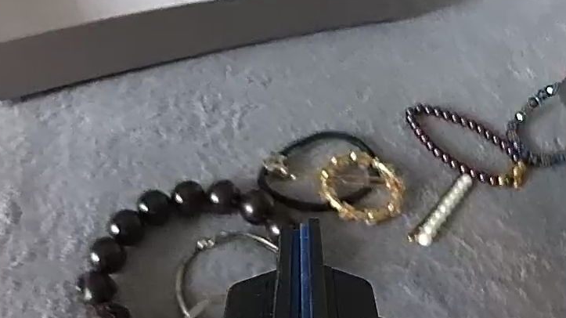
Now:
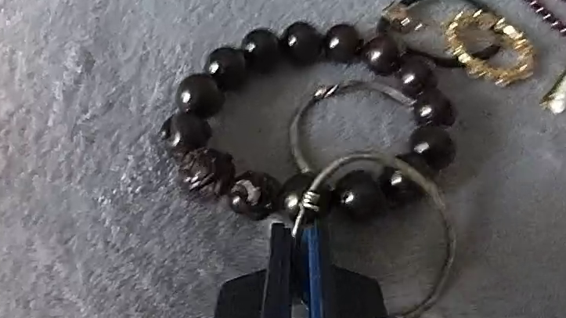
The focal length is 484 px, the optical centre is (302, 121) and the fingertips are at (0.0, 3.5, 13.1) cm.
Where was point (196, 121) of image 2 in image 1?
[103, 279]
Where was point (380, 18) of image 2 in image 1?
[261, 168]
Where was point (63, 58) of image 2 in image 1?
out of view
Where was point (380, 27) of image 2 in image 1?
[259, 178]
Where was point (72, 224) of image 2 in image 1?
out of view
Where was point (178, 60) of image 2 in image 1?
[87, 215]
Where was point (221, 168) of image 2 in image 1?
out of view
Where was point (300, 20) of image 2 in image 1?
[187, 177]
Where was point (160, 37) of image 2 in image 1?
[73, 192]
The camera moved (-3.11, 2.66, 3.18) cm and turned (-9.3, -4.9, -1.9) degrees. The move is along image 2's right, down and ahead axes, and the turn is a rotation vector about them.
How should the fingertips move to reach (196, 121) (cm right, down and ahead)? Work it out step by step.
In image 1: (103, 279)
Lens distortion: too large to triangulate
Estimated depth ≈ 13.7 cm
Right of the camera = (x - centre x) * depth / focal length = (196 - 302) * 13.7 / 484 = -3.0 cm
Down from the camera = (y - centre y) * depth / focal length = (121 - 121) * 13.7 / 484 = 0.0 cm
From the fingertips = (right, down, depth) - fingertips = (-3.0, 0.0, 13.7) - (0.0, 3.5, 13.1) = (-3.0, -3.5, 0.6) cm
Would the fingertips close on that exact spot? no
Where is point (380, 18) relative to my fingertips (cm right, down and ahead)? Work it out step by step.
In image 1: (261, 168)
Lens distortion: small
Without the rotation = (261, 168) rotated by (9.3, 4.9, 1.9) degrees = (302, 88)
Shift in x = 302 - 380 = -78 px
Pixels from centre = 302 - 302 = 0 px
Depth = (focal length * move right - pixels from centre * move ahead) / shift = (484 * (-3.11) - 0 * 3.18) / (-78) = (-1505.24 - 0) / (-78) = -1505.24 / (-78) = 19.3 cm
Right of the camera = (x - centre x) * depth / focal length = (380 - 302) * 19.3 / 484 = 3.1 cm
Down from the camera = (y - centre y) * depth / focal length = (18 - 121) * 19.3 / 484 = -4.1 cm
From the fingertips = (right, down, depth) - fingertips = (3.1, -4.1, 19.3) - (0.0, 3.5, 13.1) = (3.1, -7.6, 6.2) cm
Would the fingertips close on that exact spot? no
